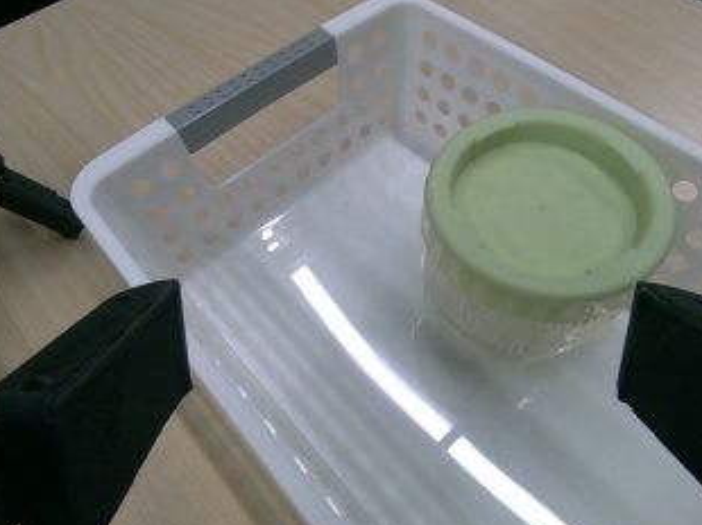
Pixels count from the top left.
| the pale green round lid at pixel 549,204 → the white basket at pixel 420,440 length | 10.3 centimetres |
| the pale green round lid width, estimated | 7.8 centimetres |
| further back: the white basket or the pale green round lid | the white basket |
